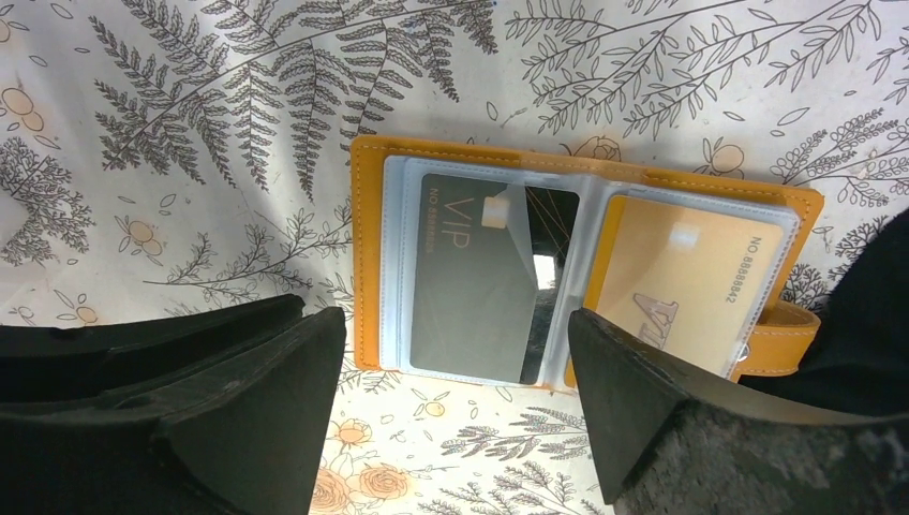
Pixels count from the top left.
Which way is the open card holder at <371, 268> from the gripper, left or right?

left

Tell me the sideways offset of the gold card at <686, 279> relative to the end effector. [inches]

right by 3.1

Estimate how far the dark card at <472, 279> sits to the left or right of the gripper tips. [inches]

right by 0.2

